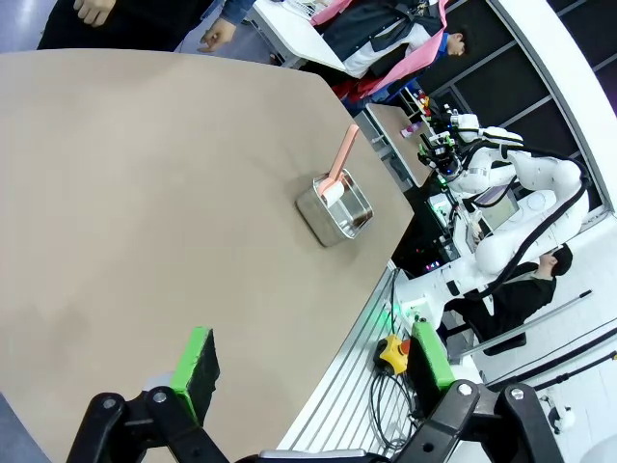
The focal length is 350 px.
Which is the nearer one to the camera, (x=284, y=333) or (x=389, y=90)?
(x=284, y=333)

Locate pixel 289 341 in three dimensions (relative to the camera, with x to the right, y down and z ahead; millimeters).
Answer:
(-24, 140, 454)

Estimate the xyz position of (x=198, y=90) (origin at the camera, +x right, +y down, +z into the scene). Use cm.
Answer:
(-19.4, -26.0, 56.3)

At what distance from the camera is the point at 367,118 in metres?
2.035

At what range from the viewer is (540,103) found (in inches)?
146.10

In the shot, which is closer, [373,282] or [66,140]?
[66,140]

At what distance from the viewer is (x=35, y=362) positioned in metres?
0.213

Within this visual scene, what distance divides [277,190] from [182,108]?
8.42 inches

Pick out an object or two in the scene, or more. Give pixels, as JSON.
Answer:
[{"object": "pan", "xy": [335, 204]}]

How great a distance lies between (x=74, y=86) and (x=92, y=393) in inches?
14.70

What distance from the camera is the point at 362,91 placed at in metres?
2.087

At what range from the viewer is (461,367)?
116.0 centimetres

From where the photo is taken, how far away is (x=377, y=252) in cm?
79.2

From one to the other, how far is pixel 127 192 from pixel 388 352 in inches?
27.43

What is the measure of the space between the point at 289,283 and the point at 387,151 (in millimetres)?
1697

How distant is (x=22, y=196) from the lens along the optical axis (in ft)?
0.855

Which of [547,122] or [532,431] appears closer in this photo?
[532,431]

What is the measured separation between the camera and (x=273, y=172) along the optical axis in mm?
622
